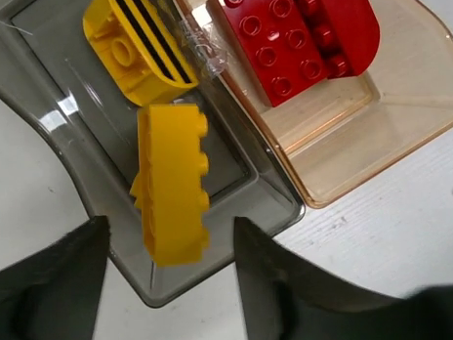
Horizontal move in the image needed to bring the smoky grey translucent bin at column 6, row 3 to the pale orange-tan translucent bin at column 322, row 128: right.
The gripper is, relative to the yellow lego at column 138, row 50 in this image, on the right.
For the pale orange-tan translucent bin at column 322, row 128 versus the smoky grey translucent bin at column 6, row 3 in the camera frame, the vertical direction is down.
In this shot, the vertical image direction of the yellow lego at column 138, row 50 with respect to the pale orange-tan translucent bin at column 322, row 128 is up.
